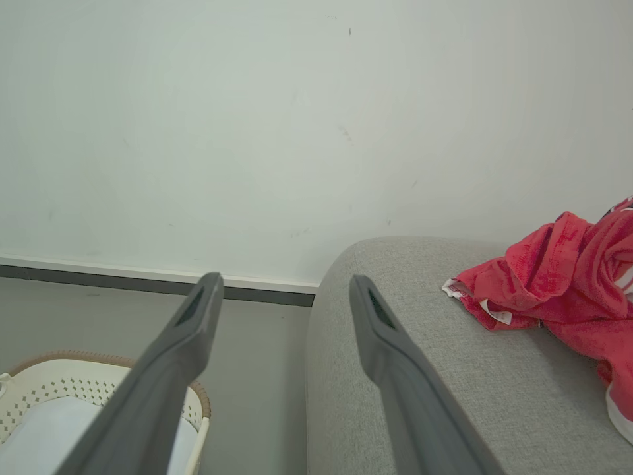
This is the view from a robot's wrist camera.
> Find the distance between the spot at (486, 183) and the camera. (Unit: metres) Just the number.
0.705
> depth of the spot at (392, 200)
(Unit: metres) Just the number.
0.715
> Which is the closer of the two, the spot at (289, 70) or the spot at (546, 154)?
spot at (289, 70)
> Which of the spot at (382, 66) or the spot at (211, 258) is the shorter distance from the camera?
spot at (382, 66)
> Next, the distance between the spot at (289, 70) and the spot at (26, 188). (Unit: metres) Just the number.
0.628
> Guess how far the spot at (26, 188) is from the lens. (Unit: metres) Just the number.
0.659
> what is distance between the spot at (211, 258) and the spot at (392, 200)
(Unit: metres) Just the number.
0.441
